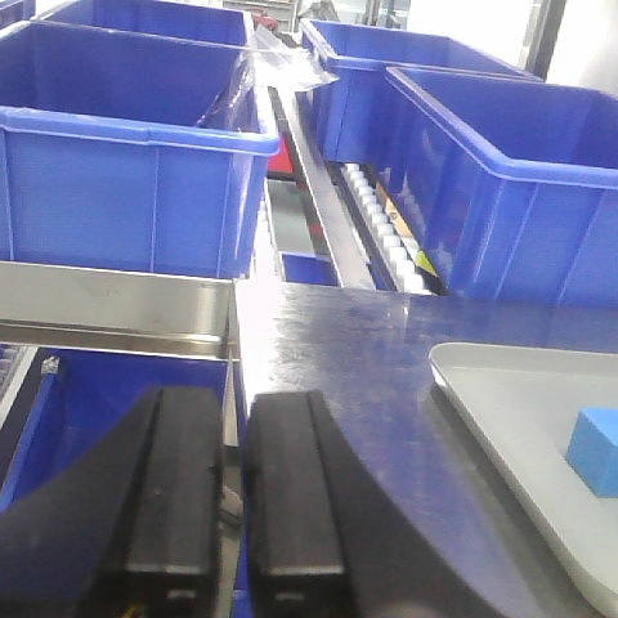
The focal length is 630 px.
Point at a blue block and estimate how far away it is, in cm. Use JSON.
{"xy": [610, 451], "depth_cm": 33.4}
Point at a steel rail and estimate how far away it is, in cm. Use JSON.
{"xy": [32, 303], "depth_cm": 63.8}
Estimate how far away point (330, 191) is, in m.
0.88
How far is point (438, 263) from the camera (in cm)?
71.1
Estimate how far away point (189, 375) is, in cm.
123.0
